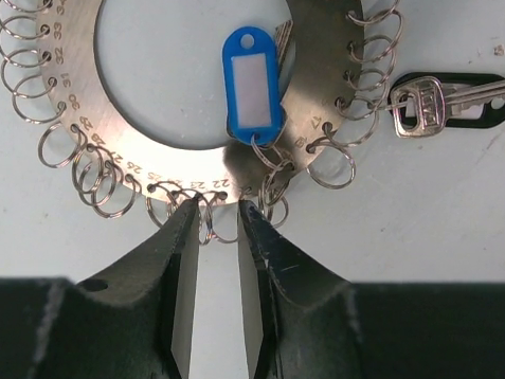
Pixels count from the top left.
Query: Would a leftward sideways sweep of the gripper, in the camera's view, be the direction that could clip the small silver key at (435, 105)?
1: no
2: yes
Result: 1: no
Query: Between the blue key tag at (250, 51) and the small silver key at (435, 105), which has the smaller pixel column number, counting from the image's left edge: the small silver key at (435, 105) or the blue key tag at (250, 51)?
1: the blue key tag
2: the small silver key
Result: 1: the blue key tag
